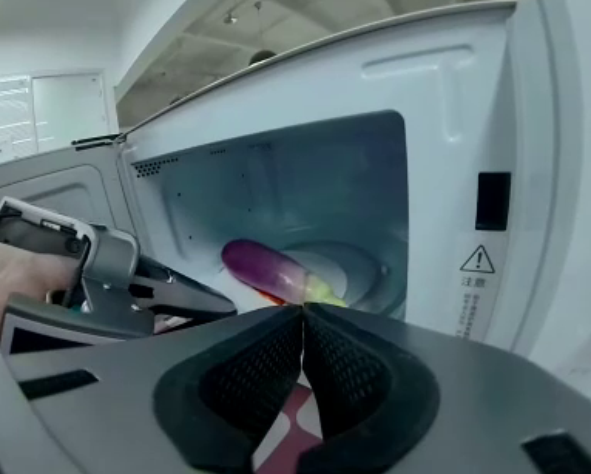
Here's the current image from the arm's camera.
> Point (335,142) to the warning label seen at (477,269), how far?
The distance from point (335,142) to the warning label seen at (477,269) is 306 mm.
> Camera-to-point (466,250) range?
The camera is separated from point (466,250) by 77 mm.
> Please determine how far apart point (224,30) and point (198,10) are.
Straight-line distance, point (224,30) to point (198,10): 2678 mm.
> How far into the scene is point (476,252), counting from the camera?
The camera is separated from point (476,252) by 75 mm.
